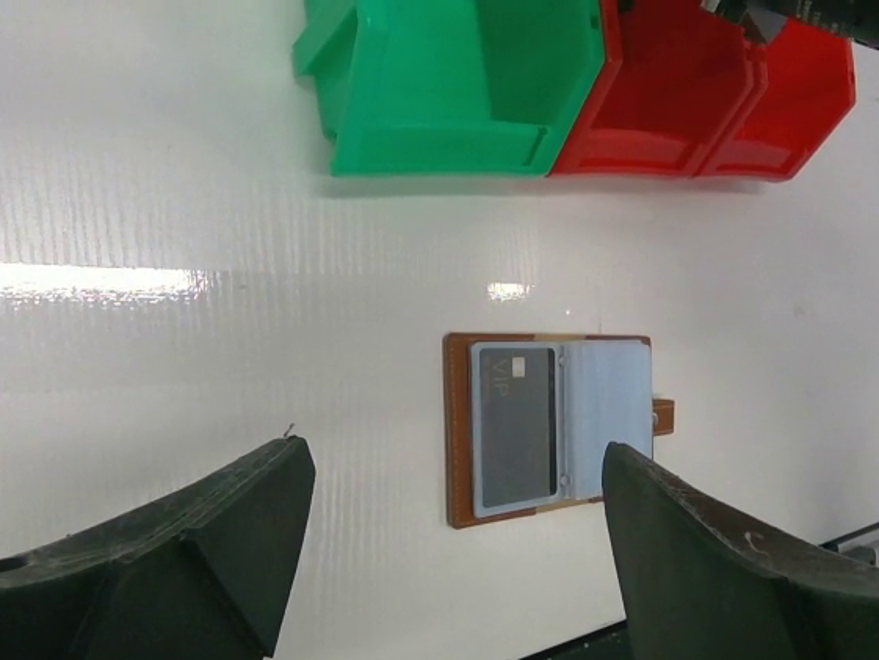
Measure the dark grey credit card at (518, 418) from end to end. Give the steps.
Physical span ≈ 8.4 cm
Endpoints: (517, 348), (520, 500)
Span in pixels = √((520 − 517)² + (500 − 348)²) = 152 px
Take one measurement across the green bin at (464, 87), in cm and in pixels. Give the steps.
Physical span ≈ 12.4 cm
Endpoints: (317, 87), (589, 87)
Span in pixels = 589 − 317 = 272 px
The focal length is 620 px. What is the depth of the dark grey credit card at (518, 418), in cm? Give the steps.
Distance = focal length × physical span / span in pixels = 620 × 8.4 / 152 = 34.3 cm
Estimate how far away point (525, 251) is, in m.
0.35
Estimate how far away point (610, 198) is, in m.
0.39
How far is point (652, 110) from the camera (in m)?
0.39
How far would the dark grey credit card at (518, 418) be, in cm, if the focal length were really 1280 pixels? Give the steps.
Distance = focal length × physical span / span in pixels = 1280 × 8.4 / 152 = 70.7 cm
